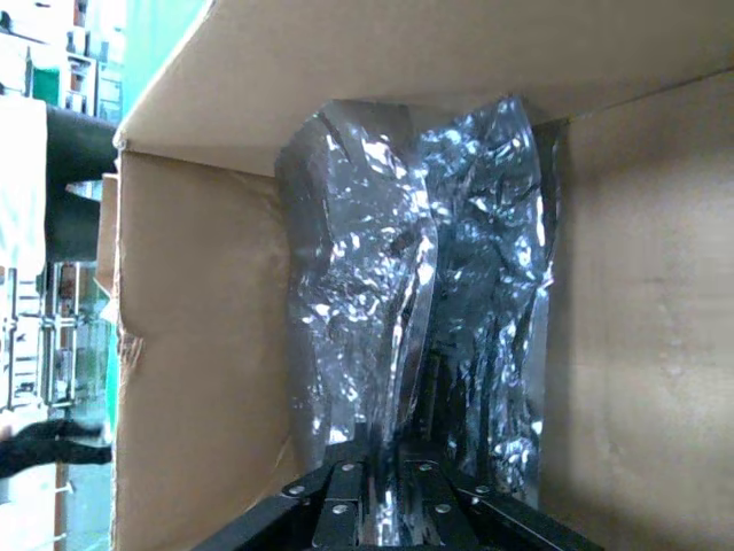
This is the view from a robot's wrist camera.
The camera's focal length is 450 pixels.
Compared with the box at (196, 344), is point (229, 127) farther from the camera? No
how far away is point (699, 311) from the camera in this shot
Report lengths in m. 0.172 m
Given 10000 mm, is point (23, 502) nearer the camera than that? Yes
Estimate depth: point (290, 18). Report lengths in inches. 5.5 in
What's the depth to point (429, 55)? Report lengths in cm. 16.0 cm
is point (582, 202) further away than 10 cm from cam Yes
